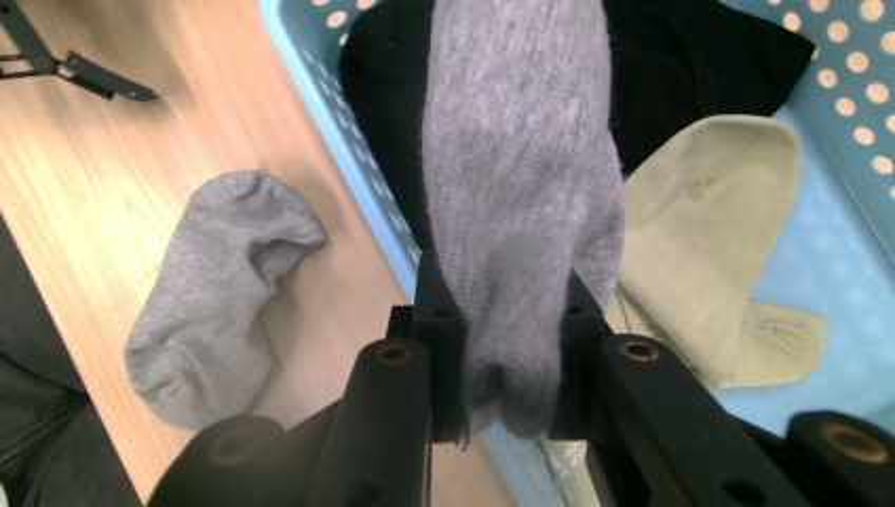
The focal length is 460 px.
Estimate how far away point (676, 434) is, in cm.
5.4
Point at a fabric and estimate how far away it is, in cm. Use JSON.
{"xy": [712, 189], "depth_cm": 21.9}
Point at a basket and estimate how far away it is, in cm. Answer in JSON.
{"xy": [828, 275], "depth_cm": 22.0}
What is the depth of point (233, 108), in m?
0.254
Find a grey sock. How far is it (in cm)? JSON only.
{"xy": [197, 353], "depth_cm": 23.7}
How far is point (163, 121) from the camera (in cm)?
25.8
